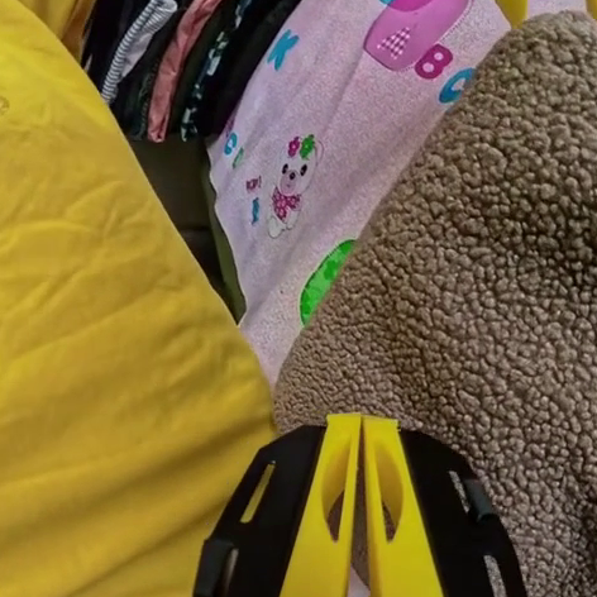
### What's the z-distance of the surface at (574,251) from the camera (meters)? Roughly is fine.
0.12 metres

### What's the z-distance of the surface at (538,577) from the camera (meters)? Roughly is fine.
0.12 metres

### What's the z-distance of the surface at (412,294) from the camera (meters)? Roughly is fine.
0.18 metres

